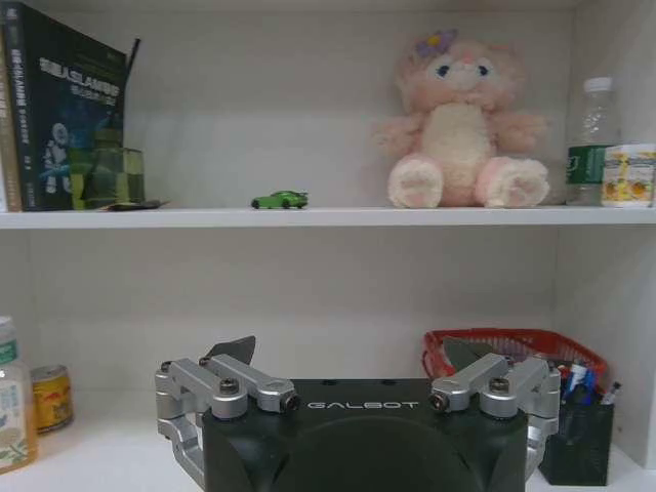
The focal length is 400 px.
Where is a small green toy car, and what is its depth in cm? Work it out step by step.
Position in the image: (279, 200)
Endpoints: (253, 199), (308, 199)
Apparent size = 308 - 253 = 55 px
True size ≈ 7.6 cm
Distance = focal length · true size / apparent size = 400 · 7.6 / 55 = 55.3 cm
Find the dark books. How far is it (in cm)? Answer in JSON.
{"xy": [62, 114], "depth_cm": 56.1}
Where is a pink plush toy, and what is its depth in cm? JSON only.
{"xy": [459, 128], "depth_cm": 57.2}
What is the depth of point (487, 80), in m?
0.580
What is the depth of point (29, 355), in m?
0.719
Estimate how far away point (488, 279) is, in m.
0.737
